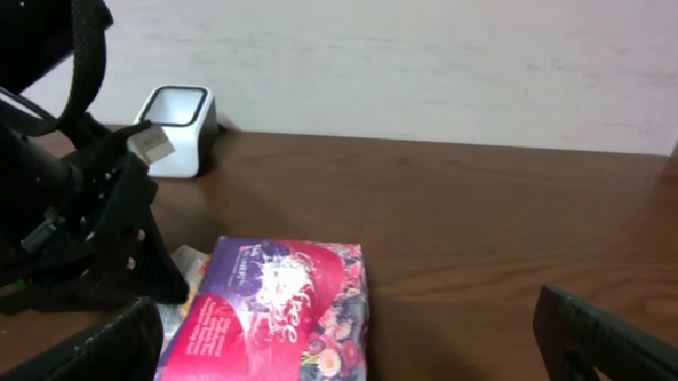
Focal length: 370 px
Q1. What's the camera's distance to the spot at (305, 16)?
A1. 50.4 centimetres

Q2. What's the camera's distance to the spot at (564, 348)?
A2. 8.3 centimetres

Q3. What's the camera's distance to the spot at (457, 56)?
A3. 52.8 centimetres

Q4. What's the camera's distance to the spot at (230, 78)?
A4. 55.2 centimetres

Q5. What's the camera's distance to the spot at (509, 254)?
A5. 37.8 centimetres

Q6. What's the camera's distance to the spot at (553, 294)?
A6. 8.7 centimetres

